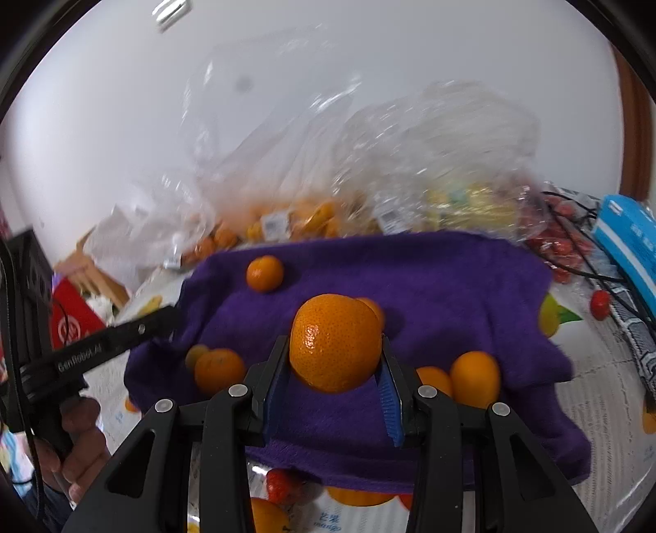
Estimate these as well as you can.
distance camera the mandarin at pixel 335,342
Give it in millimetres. 89
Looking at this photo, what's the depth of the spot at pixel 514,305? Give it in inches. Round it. 6
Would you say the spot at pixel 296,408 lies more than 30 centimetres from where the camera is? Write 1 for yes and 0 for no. 0
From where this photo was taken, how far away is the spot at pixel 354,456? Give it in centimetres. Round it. 12
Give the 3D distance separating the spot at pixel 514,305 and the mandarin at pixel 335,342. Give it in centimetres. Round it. 14
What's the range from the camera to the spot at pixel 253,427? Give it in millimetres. 64
